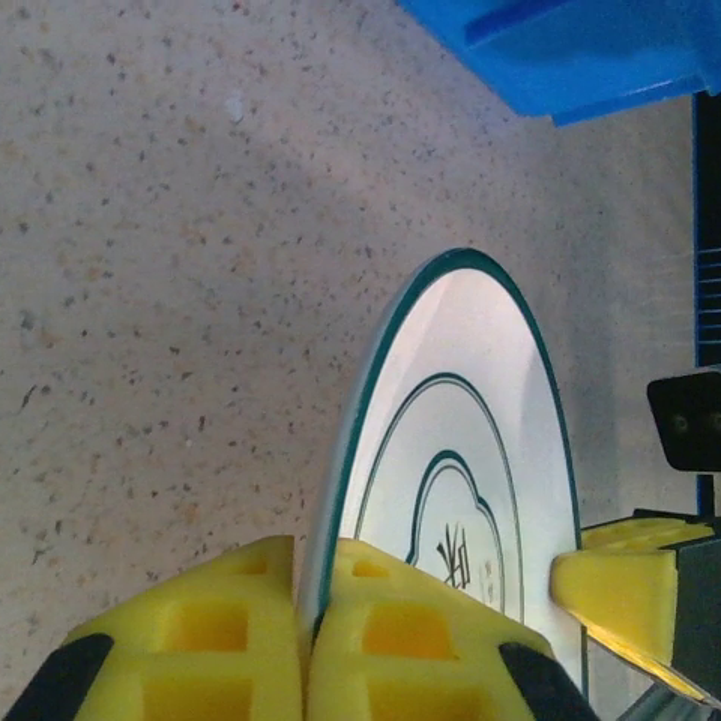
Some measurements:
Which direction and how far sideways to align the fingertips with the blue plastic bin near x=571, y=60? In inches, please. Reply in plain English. It comes to 4.7 inches right.
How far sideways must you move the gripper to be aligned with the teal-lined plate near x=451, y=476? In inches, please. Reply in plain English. 1.4 inches right, approximately.
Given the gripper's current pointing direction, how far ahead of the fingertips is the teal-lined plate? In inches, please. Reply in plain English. 2.0 inches more.
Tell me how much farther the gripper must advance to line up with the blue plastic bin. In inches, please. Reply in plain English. Approx. 8.9 inches.
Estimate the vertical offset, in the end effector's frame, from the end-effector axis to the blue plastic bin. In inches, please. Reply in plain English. I'd say 2.9 inches up.
